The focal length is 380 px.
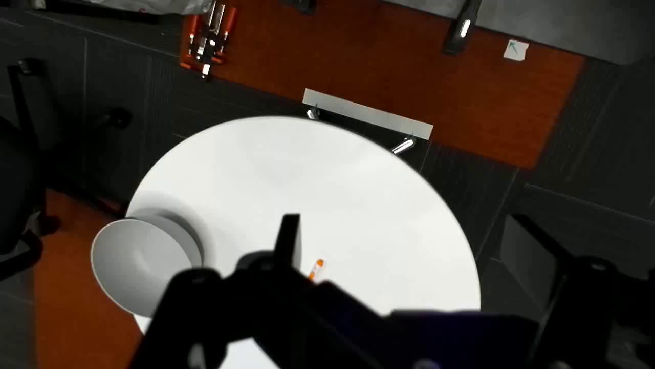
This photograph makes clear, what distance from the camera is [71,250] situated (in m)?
1.678

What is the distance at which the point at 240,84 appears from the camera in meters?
1.358

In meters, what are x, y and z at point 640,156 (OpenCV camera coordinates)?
(1.021, -0.100, 1.239)

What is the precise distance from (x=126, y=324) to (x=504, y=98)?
6.124 ft

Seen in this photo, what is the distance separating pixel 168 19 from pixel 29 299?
1.525 metres

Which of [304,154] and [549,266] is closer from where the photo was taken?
[549,266]

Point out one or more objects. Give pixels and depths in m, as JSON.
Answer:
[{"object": "dark floor", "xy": [604, 164], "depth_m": 1.260}, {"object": "note", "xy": [516, 50], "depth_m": 1.170}, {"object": "red carpet", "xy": [389, 45], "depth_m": 1.236}, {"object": "table", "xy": [384, 230], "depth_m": 0.553}, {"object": "marker", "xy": [317, 269], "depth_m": 0.592}, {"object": "bowl", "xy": [138, 264], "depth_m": 0.614}]

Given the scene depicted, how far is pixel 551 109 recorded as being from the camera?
1210mm

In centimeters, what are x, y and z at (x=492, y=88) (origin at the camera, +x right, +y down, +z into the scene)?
(52.6, -31.8, 122.0)

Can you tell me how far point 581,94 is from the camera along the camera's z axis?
1.202 meters

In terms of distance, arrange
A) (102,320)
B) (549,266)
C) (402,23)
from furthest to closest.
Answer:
1. (102,320)
2. (402,23)
3. (549,266)

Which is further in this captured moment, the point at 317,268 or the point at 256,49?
the point at 256,49

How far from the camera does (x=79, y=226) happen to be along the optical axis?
1.630m

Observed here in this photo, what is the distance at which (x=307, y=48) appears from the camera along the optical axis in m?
1.280

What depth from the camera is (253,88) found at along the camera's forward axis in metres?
1.352

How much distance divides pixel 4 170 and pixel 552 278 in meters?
1.285

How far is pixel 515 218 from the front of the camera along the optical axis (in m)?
0.151

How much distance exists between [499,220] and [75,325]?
1984mm
